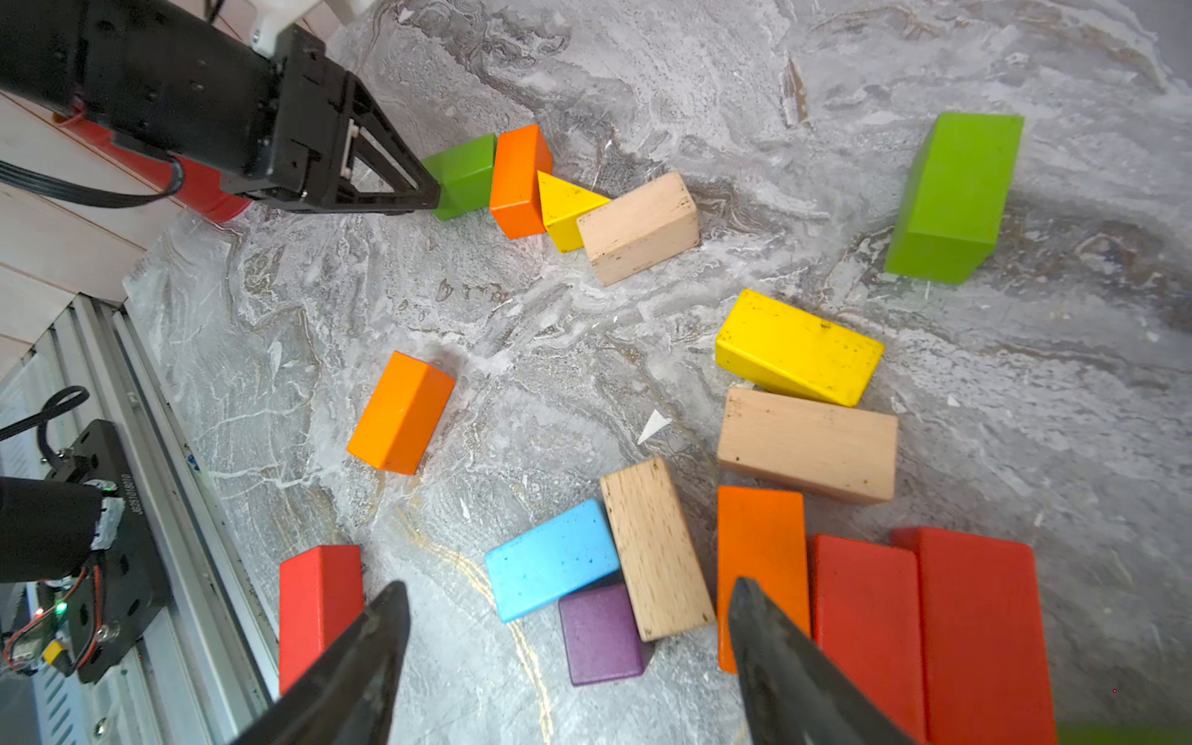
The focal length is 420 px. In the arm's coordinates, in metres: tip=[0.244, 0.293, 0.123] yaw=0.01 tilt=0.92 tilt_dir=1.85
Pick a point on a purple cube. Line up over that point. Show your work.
Purple cube: at (600, 635)
Spot straight below the gripper: (640, 588)
Offset right in the picture ≈ -0.016 m
Offset up in the picture ≈ -0.016 m
Picture right, in the arm's axes = (cos(yaw), sin(yaw)) = (cos(0.01), sin(0.01)) = (1.000, 0.010)
Picture up, in the arm's axes = (-sin(yaw), cos(yaw)) = (-0.010, 1.000)
Move = offset right × picture right + offset up × picture up = -0.016 × (1.000, 0.010) + (-0.016) × (-0.010, 1.000) = (-0.016, -0.016) m
New position = tip + move = (0.244, 0.293) + (-0.016, -0.016) = (0.228, 0.277) m
Distance to move = √((-0.016)² + (-0.016)²) = 0.023 m
Lined up before the move (within 0.02 m)? 0.023 ≥ 0.02, so no
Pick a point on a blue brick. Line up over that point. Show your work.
Blue brick: at (552, 559)
Spot straight below the gripper: (640, 588)
Offset right in the picture ≈ -0.037 m
Offset up in the picture ≈ 0.010 m
Picture right, in the arm's axes = (cos(yaw), sin(yaw)) = (cos(0.01), sin(0.01)) = (1.000, 0.010)
Picture up, in the arm's axes = (-sin(yaw), cos(yaw)) = (-0.010, 1.000)
Move = offset right × picture right + offset up × picture up = -0.037 × (1.000, 0.010) + 0.010 × (-0.010, 1.000) = (-0.037, 0.010) m
New position = tip + move = (0.244, 0.293) + (-0.037, 0.010) = (0.207, 0.303) m
Distance to move = √((-0.037)² + 0.010²) = 0.038 m
Lined up before the move (within 0.02 m)? 0.038 ≥ 0.02, so no
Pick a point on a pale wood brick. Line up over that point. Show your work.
Pale wood brick: at (654, 549)
Spot straight below the gripper: (640, 588)
Offset right in the picture ≈ 0.007 m
Offset up in the picture ≈ 0.014 m
Picture right, in the arm's axes = (cos(yaw), sin(yaw)) = (cos(0.01), sin(0.01)) = (1.000, 0.010)
Picture up, in the arm's axes = (-sin(yaw), cos(yaw)) = (-0.010, 1.000)
Move = offset right × picture right + offset up × picture up = 0.007 × (1.000, 0.010) + 0.014 × (-0.010, 1.000) = (0.007, 0.014) m
New position = tip + move = (0.244, 0.293) + (0.007, 0.014) = (0.251, 0.307) m
Distance to move = √(0.007² + 0.014²) = 0.016 m
Lined up before the move (within 0.02 m)? 0.016 < 0.02, so yes
